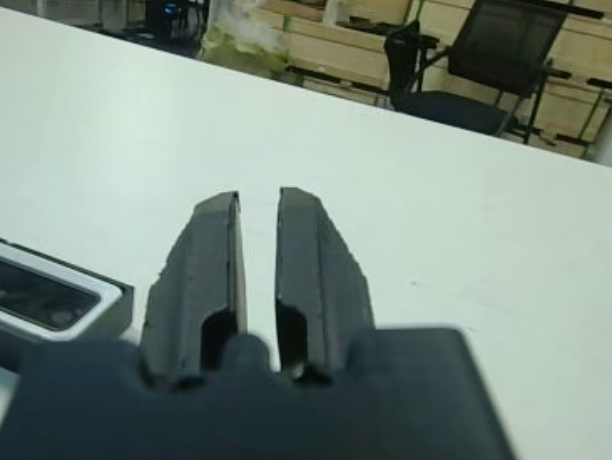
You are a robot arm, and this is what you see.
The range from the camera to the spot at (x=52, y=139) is 0.385m.
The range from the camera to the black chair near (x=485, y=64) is 2.302m.
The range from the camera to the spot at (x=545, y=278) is 0.352m.
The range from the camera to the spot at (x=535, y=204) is 0.465m.
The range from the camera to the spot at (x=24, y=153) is 0.356m.
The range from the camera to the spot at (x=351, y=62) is 2.608m.
